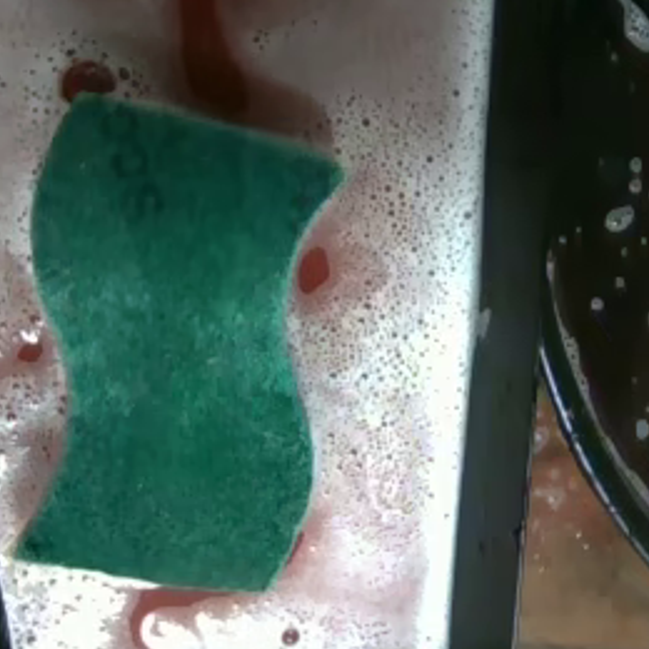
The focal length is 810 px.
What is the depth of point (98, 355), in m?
0.197
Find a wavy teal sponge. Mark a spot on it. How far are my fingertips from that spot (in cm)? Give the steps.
Where the fingertips would meet: at (330, 615), depth: about 9.5 cm
Wavy teal sponge: at (178, 200), depth: about 19.3 cm
Forward = object depth - fingertip depth = 19.3 - 9.5 = 9.8 cm
Right of the fingertips: about -3.7 cm
Down from the fingertips: about -6.4 cm
Total distance = sqrt(forward^2 + right^2 + down^2) = sqrt(9.8^2 + (-3.7)^2 + (-6.4)^2) = 12.3 cm
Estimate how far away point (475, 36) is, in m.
0.225
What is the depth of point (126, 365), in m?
0.198
